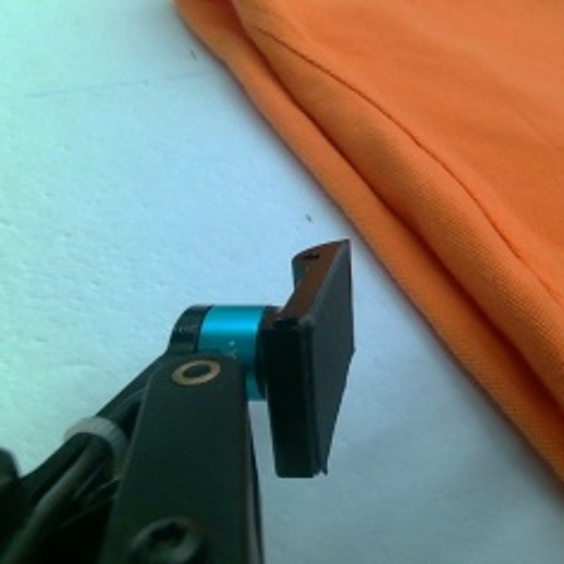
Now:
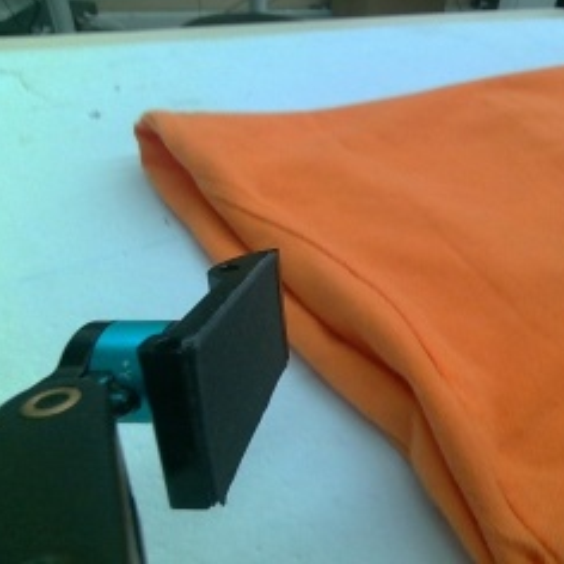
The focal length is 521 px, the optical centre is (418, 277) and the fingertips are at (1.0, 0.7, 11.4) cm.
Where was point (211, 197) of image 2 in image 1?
[253, 29]
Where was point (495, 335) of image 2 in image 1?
out of view
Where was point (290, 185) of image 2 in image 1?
[343, 30]
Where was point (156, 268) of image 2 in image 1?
[182, 102]
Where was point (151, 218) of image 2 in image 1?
[177, 49]
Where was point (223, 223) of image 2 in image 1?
[265, 62]
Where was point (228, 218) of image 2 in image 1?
[271, 58]
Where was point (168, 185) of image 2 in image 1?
[200, 14]
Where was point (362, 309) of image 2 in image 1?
[423, 181]
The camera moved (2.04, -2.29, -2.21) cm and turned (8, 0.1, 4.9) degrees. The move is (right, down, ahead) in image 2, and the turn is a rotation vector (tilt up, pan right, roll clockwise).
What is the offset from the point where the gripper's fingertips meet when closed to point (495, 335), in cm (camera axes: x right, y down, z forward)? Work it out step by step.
In image 1: out of view, so can't triangulate
Estimated depth ≈ 19.0 cm
Right of the camera = (x - centre x) · depth / focal length = (495 - 418) · 19.0 / 521 = 2.8 cm
Down from the camera = (y - centre y) · depth / focal length = (335 - 277) · 19.0 / 521 = 2.1 cm
From the fingertips = (right, down, depth) - fingertips = (2.8, 2.1, 19.0) - (1.0, 0.7, 11.4) = (1.8, 1.4, 7.6) cm
Between the fingers? no
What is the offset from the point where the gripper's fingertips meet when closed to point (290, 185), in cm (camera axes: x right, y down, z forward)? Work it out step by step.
In image 1: (343, 30)
Lens distortion: small
Corrected for the turn = (343, 30) rotated by (-8, -0.1, -4.9) degrees = (329, 121)
Shift in y = 121 - 185 = -64 px
Pixels from centre = 121 - 277 = -156 px
Depth = (focal length · move down - pixels from centre · move ahead) / shift = (521 · (-2.29) - (-156) · (-2.21)) / (-64) = (-1193.09 - 344.76) / (-64) = -1537.85 / (-64) = 24.0 cm
Right of the camera = (x - centre x) · depth / focal length = (290 - 418) · 24.0 / 521 = -5.9 cm
Down from the camera = (y - centre y) · depth / focal length = (185 - 277) · 24.0 / 521 = -4.2 cm
From the fingertips = (right, down, depth) - fingertips = (-5.9, -4.2, 24.0) - (1.0, 0.7, 11.4) = (-6.9, -4.9, 12.6) cm
Between the fingers? no
